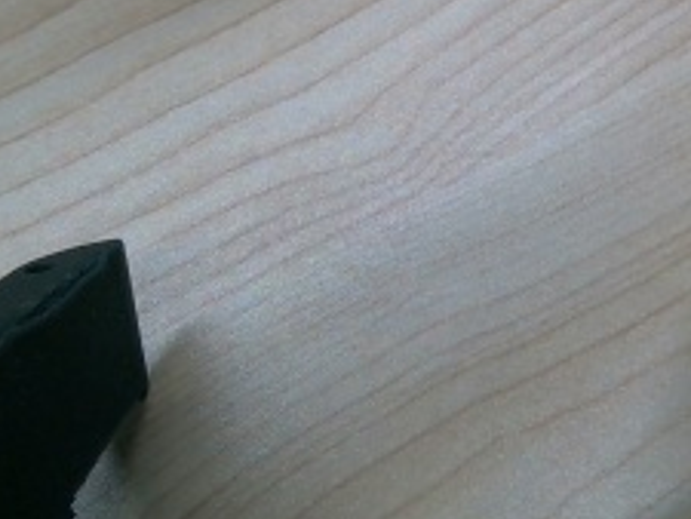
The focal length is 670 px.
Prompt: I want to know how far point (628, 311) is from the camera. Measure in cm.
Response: 9.5 centimeters.

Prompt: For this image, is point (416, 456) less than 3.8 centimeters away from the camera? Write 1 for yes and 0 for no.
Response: 0

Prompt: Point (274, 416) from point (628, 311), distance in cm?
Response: 5.3 centimeters.

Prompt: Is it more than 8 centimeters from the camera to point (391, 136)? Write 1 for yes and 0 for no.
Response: 1

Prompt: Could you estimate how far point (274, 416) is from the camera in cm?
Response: 9.4 centimeters.

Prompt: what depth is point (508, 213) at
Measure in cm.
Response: 10.3 centimeters.

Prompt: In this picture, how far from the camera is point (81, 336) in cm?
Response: 7.3 centimeters.

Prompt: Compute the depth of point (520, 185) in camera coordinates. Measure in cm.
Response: 10.5 centimeters.

